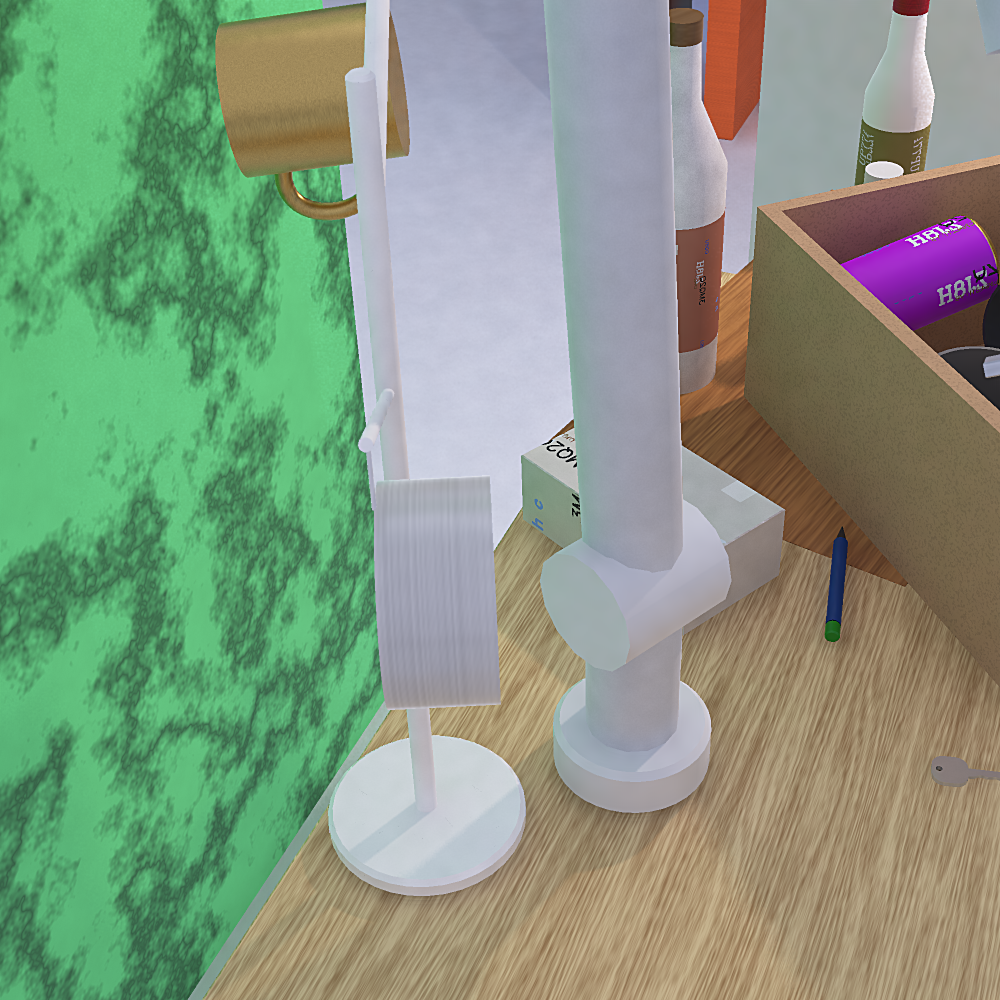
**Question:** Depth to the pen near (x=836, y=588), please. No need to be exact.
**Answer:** The pen near (x=836, y=588) has a depth from the camera of 43 in.

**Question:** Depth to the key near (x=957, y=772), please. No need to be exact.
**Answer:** From the look of it, the key near (x=957, y=772) is 38 in from the camera.

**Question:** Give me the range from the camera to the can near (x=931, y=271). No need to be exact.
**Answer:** The distance between the lens and the can near (x=931, y=271) is 46 in.

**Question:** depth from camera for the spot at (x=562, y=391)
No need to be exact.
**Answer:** The spot at (x=562, y=391) lies at roughly 99 in from the camera.

